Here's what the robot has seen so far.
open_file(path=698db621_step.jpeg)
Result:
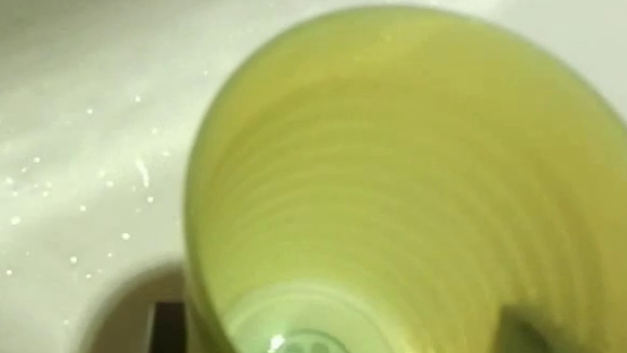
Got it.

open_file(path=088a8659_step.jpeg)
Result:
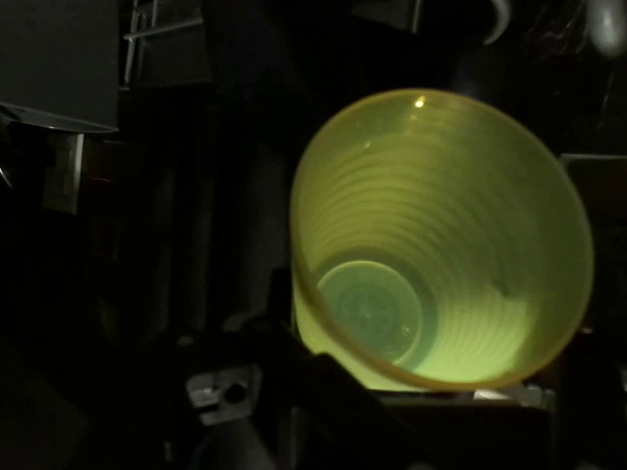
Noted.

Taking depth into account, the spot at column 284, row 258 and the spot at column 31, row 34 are 0.230 metres apart.
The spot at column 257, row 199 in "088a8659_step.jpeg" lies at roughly 0.275 metres from the camera.
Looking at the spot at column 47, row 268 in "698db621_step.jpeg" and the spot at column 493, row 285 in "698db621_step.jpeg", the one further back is the spot at column 47, row 268 in "698db621_step.jpeg".
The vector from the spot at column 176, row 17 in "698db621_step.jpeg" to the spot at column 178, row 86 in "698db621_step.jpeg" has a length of 0.027 metres.
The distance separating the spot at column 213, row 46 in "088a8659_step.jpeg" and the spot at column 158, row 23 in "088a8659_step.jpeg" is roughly 0.118 metres.
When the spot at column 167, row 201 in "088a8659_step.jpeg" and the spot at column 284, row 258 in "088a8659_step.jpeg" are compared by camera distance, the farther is the spot at column 167, row 201 in "088a8659_step.jpeg".
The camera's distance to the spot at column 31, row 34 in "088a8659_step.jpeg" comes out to 0.315 metres.
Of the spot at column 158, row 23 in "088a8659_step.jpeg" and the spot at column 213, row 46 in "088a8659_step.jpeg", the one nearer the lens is the spot at column 213, row 46 in "088a8659_step.jpeg".
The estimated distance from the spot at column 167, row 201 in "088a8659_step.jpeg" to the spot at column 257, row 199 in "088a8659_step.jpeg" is 0.115 metres.
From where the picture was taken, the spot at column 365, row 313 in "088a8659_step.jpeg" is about 0.201 metres away.
